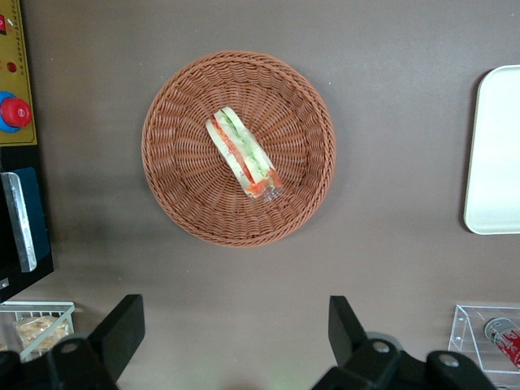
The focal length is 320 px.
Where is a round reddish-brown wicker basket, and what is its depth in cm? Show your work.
Position in the image: (175, 207)
Edges: (238, 51), (238, 246)
Span in pixels = 246 - 51 = 195 px
Actual span: about 29.1 cm
Distance = focal length * actual span / span in pixels = 320 * 29.1 / 195 = 47.8 cm
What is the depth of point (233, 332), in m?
0.619
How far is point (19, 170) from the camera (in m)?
0.473
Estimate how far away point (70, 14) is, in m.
0.489
